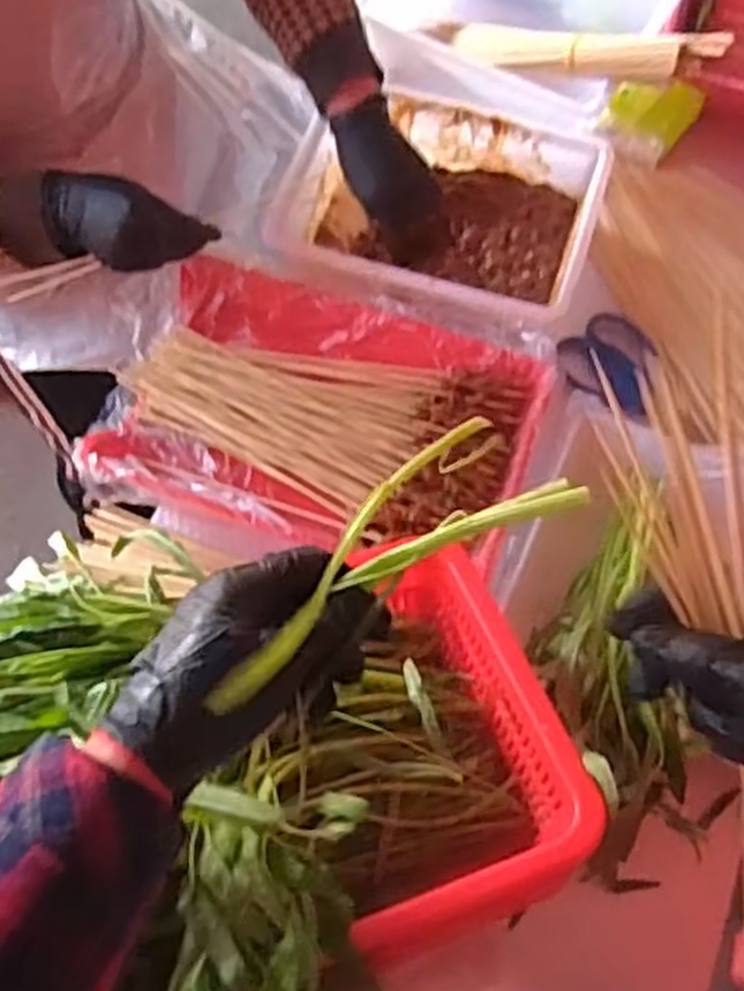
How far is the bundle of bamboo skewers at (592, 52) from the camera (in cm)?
100.9
